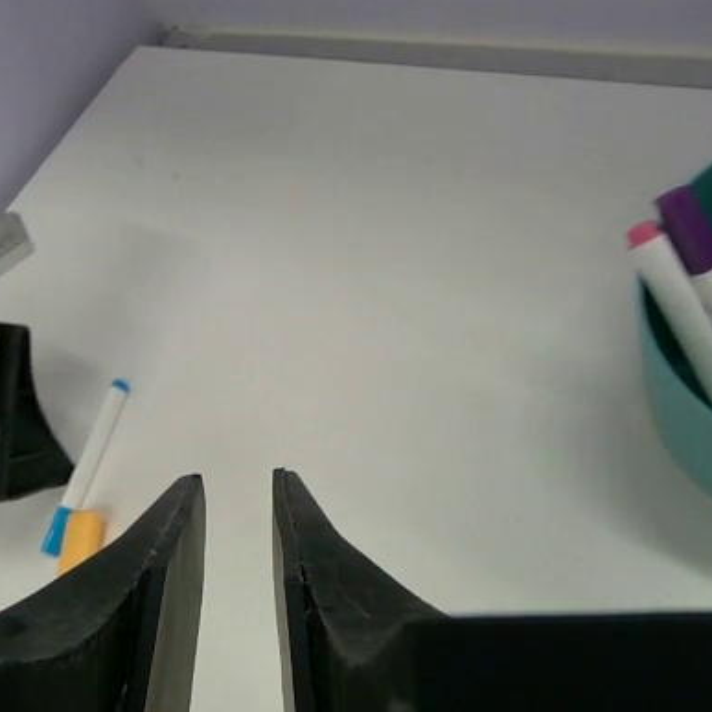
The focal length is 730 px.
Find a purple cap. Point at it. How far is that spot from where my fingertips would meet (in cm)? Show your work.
Where the fingertips would meet: at (237, 489), depth ≈ 14.9 cm
Purple cap: at (687, 223), depth ≈ 24.6 cm
Forward = object depth - fingertip depth = 24.6 - 14.9 = 9.7 cm
Right of the fingertips ≈ 15.0 cm
Down from the fingertips ≈ -7.8 cm
Distance = √(forward² + right² + down²) = √(9.7² + 15.0² + (-7.8)²) = 19.5 cm
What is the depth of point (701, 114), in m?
0.40
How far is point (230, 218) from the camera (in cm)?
53.7
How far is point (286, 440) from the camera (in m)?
0.42
